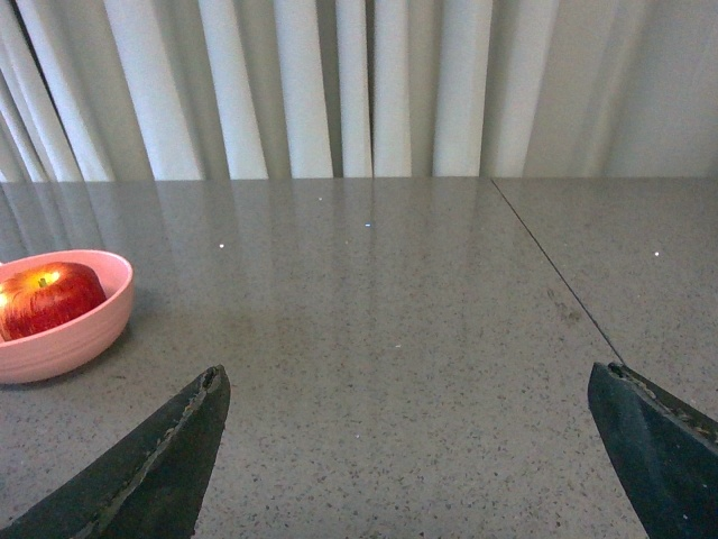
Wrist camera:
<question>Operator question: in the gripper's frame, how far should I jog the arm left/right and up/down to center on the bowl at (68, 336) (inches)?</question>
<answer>7.9 left and 4.4 down</answer>
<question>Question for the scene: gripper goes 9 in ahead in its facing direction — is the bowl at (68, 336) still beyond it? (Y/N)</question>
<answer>N.</answer>
